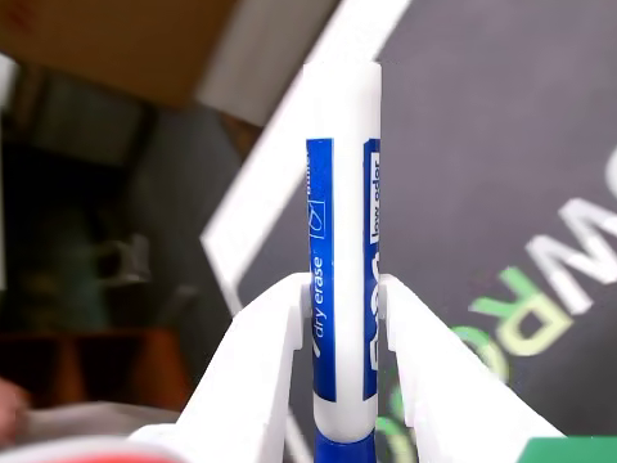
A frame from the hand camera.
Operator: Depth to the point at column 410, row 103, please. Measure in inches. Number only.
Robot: 10.2
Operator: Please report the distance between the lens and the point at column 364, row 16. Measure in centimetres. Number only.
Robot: 29.6
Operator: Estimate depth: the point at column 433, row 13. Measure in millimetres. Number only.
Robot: 253
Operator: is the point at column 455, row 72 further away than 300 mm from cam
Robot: Nope
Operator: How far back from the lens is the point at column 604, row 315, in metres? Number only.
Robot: 0.175
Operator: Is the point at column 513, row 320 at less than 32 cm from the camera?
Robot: Yep
